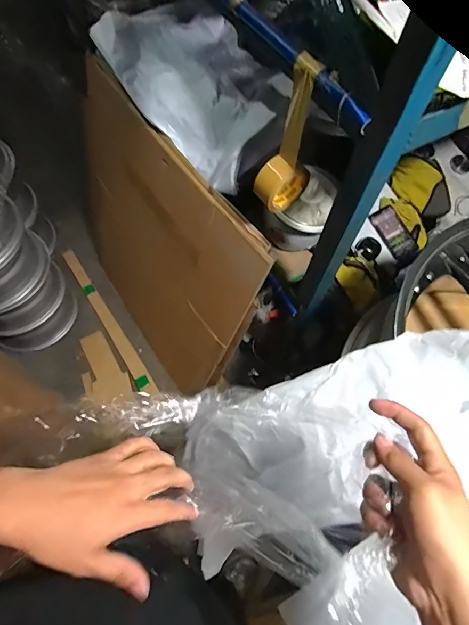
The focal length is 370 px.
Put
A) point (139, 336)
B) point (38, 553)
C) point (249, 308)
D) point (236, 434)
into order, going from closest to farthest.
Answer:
1. point (38, 553)
2. point (236, 434)
3. point (249, 308)
4. point (139, 336)

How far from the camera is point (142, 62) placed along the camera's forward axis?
100.8cm

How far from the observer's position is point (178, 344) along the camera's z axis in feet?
4.700

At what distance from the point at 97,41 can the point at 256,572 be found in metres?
1.670

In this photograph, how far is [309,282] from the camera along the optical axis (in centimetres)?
83.6

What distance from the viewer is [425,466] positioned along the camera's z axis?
0.314m

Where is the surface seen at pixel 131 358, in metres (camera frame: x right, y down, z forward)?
(-0.453, 0.202, 1.632)

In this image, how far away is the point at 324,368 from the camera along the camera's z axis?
1.758ft

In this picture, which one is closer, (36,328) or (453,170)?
(453,170)

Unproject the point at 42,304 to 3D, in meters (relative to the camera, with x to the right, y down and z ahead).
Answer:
(-0.763, -0.031, 1.475)

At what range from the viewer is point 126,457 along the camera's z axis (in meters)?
0.377

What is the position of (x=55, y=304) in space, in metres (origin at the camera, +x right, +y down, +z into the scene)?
(-0.740, -0.034, 1.534)

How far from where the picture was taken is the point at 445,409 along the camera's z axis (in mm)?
476

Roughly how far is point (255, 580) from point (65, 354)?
1209mm

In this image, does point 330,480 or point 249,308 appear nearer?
point 330,480

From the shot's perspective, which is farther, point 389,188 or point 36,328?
point 36,328

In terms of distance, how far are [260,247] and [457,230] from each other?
384mm

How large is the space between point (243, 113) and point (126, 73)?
33.0cm

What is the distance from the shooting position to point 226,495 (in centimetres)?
56.7

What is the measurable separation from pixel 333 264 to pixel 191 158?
0.513 meters

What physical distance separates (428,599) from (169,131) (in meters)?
1.051

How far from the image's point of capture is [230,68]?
1.037 m

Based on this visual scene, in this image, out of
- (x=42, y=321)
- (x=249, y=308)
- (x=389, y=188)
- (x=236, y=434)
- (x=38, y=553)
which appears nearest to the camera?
(x=38, y=553)
